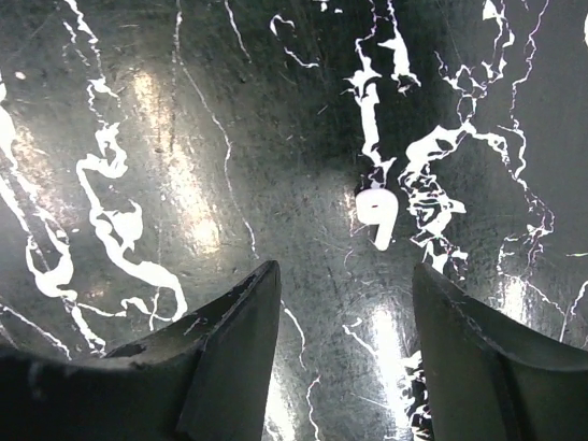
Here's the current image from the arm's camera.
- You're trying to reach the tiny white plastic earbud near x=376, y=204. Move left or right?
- right
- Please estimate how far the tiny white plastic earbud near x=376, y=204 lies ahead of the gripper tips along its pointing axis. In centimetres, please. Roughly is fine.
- 4 cm
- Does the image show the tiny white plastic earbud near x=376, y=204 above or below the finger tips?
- above
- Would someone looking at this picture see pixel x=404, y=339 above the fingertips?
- no
